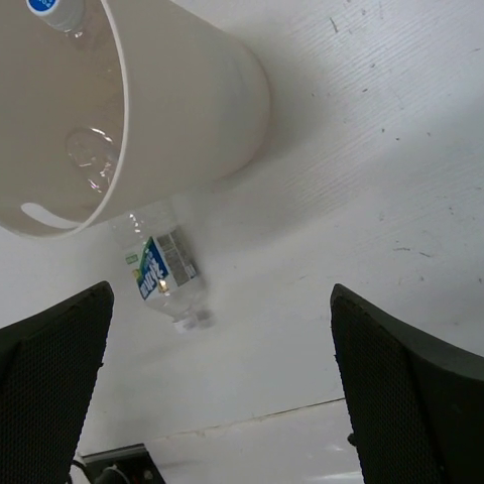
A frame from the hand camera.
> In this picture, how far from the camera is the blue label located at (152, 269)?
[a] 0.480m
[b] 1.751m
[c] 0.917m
a
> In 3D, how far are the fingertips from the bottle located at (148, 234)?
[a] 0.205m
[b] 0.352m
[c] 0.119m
b
